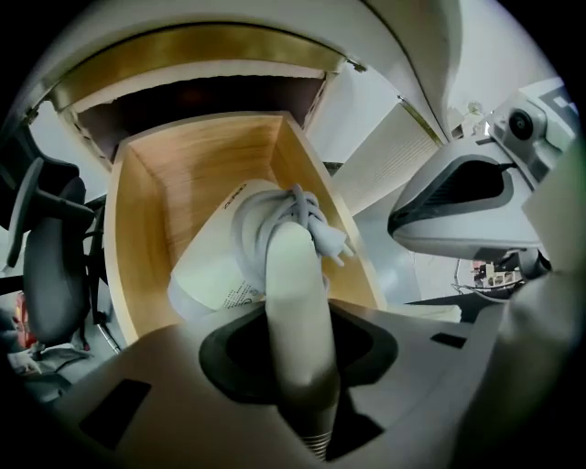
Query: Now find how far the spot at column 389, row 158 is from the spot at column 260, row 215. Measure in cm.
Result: It comes to 59.2 cm.
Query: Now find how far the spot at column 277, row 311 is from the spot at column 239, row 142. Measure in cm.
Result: It comes to 20.3 cm.
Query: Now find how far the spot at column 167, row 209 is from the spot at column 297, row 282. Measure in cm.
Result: It comes to 20.9 cm.
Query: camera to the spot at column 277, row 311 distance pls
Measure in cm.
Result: 6.8 cm or so.
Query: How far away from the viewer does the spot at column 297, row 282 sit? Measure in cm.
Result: 8.0 cm from the camera.
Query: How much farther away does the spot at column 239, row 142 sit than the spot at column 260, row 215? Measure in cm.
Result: 6.3 cm.
